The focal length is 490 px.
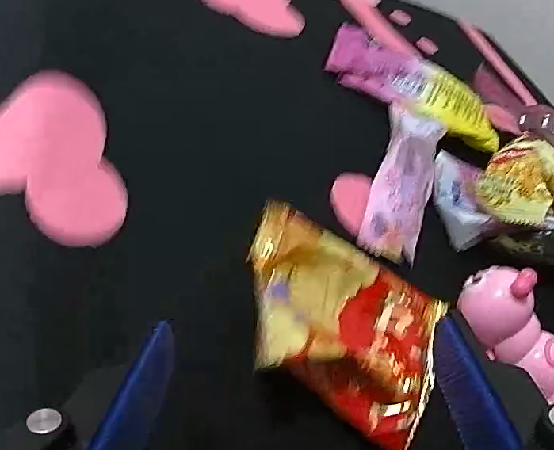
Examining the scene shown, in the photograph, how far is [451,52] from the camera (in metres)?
0.420

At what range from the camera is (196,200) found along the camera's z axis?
0.644 ft

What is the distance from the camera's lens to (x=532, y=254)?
23.2 centimetres

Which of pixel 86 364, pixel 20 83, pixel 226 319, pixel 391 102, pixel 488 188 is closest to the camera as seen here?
pixel 86 364

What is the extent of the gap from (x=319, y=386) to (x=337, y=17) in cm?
30.7

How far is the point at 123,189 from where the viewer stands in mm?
185

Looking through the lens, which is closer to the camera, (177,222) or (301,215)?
(177,222)

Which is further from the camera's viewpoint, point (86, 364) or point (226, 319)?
point (226, 319)

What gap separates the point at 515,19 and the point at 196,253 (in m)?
1.019

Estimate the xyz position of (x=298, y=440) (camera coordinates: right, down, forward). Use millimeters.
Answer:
(6, 71, 149)

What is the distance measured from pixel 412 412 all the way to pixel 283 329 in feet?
0.181

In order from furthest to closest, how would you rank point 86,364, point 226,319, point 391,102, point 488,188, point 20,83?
point 391,102 → point 488,188 → point 20,83 → point 226,319 → point 86,364

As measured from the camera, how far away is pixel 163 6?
0.918 feet

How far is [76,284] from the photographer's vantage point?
15.2 centimetres

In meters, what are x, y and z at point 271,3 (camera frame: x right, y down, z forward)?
(-0.005, -0.164, 0.337)

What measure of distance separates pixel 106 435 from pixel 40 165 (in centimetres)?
13.0

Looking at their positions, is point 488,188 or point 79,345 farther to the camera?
point 488,188

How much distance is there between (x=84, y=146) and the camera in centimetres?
18.8

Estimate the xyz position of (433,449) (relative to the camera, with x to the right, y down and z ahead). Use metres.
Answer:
(0.058, 0.085, 0.163)

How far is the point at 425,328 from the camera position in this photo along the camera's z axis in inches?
6.32

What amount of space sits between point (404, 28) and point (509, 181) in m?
0.244

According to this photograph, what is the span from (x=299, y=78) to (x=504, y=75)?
281 mm

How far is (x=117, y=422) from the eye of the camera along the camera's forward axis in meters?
0.079
